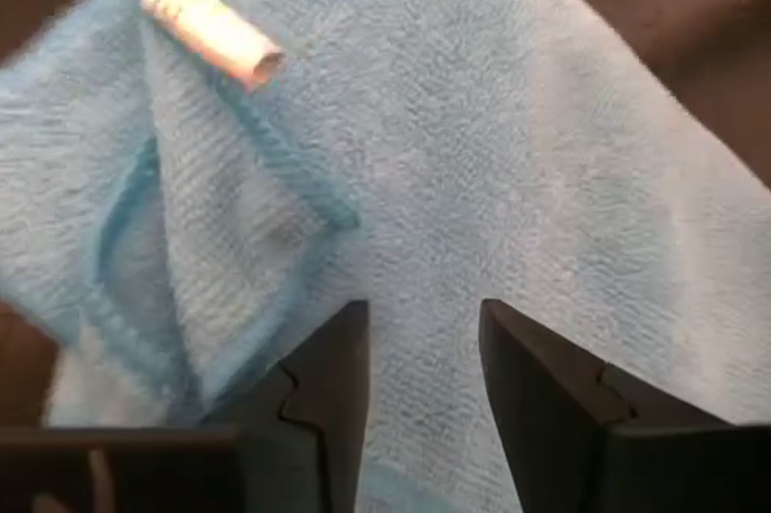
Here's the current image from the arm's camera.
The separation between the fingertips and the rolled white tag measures 3 in.
